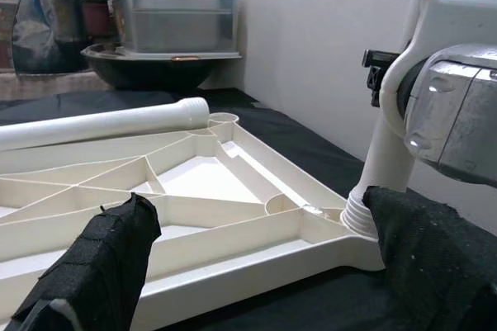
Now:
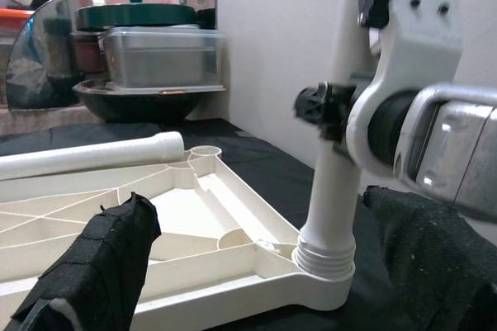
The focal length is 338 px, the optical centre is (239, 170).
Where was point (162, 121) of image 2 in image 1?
[174, 90]
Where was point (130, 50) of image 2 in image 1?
[141, 11]
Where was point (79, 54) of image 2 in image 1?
[87, 16]
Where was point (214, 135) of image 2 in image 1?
[228, 105]
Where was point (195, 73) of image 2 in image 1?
[209, 38]
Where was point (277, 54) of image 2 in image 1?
[300, 18]
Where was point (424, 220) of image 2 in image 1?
on the gripper
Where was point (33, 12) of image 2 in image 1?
out of view
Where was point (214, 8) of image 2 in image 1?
out of view
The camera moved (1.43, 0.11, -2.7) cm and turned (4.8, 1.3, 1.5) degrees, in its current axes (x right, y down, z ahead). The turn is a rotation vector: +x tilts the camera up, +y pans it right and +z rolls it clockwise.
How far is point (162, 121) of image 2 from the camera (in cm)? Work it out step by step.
Match in image 1: (174, 90)
Lens distortion: small
Corrected for the turn = (174, 90) rotated by (-4.8, -1.3, -1.5) degrees = (165, 121)
Parallax in x = 165 - 162 = 3 px, too small to triangulate
Depth ~ 84.1 cm
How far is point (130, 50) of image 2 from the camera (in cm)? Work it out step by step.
Match in image 1: (141, 11)
Lens distortion: small
Corrected for the turn = (141, 11) rotated by (-4.8, -1.3, -1.5) degrees = (133, 46)
Parallax in y = 46 - 50 = -4 px, too small to triangulate
Depth ~ 76.1 cm
